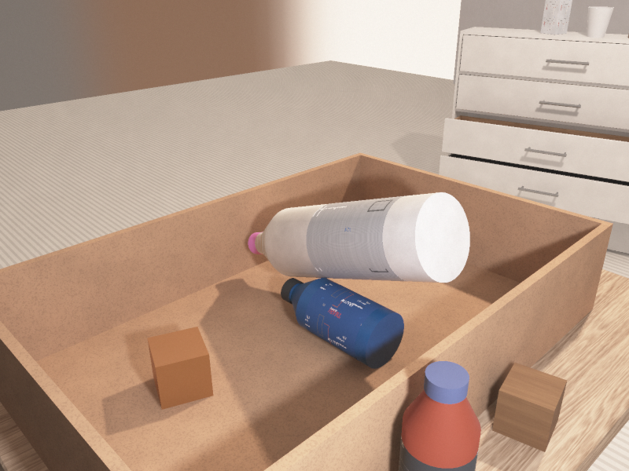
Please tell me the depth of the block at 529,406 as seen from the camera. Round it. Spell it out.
Fifty-two centimetres
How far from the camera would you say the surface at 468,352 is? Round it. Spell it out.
Fifty centimetres
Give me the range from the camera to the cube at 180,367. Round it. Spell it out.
Fifty-six centimetres
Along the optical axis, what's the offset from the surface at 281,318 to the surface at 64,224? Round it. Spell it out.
One hundred eighty-five centimetres
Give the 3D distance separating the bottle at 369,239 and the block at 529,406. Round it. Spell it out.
Twenty-one centimetres
